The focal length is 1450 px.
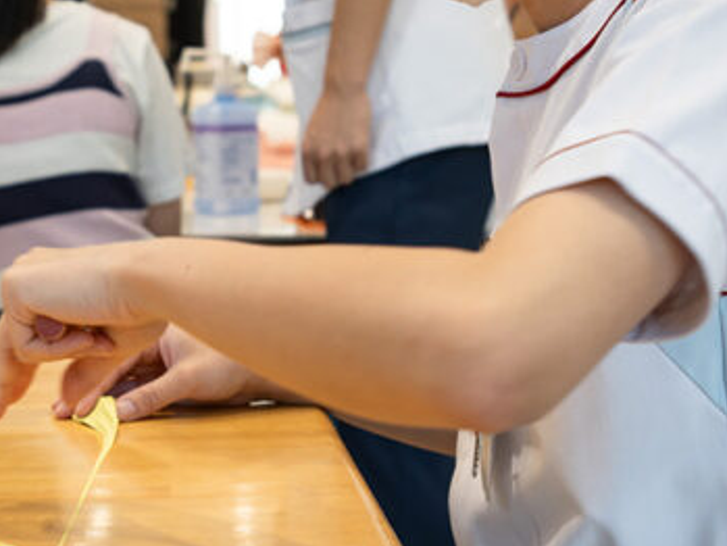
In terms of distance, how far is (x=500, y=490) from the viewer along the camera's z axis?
941 millimetres

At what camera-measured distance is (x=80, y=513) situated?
2.89ft

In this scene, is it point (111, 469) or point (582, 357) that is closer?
point (582, 357)

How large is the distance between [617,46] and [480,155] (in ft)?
3.60

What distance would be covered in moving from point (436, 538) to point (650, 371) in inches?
37.1

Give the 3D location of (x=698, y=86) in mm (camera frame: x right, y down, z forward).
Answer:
(162, -91, 731)

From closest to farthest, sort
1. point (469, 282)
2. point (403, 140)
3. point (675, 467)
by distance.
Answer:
1. point (469, 282)
2. point (675, 467)
3. point (403, 140)

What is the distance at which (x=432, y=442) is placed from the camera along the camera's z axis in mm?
1114

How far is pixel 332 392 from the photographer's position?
0.71 metres

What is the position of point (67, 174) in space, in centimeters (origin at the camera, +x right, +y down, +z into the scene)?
(-43, -14, 208)

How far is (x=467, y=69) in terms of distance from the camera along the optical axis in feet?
6.29

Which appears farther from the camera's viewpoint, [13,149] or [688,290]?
[13,149]

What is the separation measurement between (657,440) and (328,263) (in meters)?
0.24

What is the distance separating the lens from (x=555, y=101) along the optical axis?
908 mm

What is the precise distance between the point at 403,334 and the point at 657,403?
0.23 metres

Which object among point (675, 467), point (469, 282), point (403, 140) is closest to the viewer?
point (469, 282)

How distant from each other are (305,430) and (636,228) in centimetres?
44

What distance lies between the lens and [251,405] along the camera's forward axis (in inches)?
44.9

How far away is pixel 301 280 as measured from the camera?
2.29 ft

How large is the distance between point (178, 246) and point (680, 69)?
270 millimetres

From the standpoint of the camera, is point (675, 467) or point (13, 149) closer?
point (675, 467)

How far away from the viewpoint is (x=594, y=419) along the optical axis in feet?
2.78

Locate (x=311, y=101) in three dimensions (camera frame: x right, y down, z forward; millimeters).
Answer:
(-74, -242, 2039)
